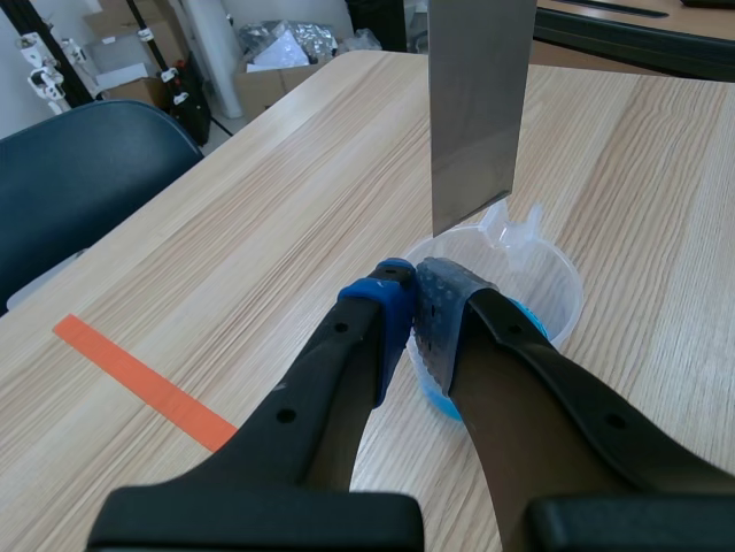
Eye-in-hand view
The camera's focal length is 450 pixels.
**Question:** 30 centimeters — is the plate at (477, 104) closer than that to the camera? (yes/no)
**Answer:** yes

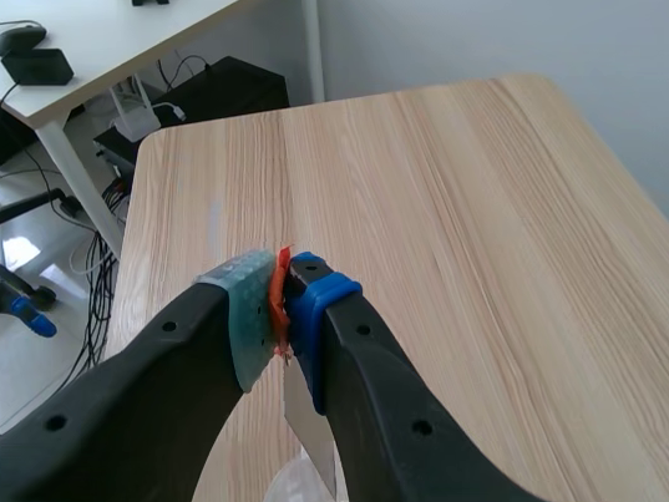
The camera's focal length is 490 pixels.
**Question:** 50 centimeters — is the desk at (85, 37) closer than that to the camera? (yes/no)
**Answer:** no

